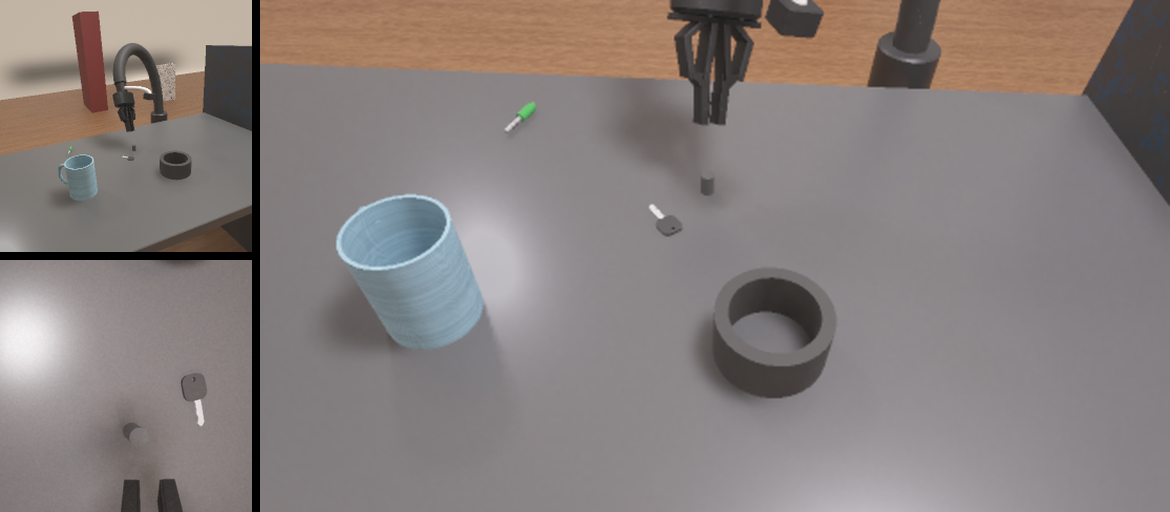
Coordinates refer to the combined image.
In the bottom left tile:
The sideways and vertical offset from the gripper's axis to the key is 47 mm to the right and 11 mm up.
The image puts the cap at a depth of 178 mm.
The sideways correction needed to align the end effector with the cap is 7 mm to the left.
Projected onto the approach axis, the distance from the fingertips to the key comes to 98 mm.
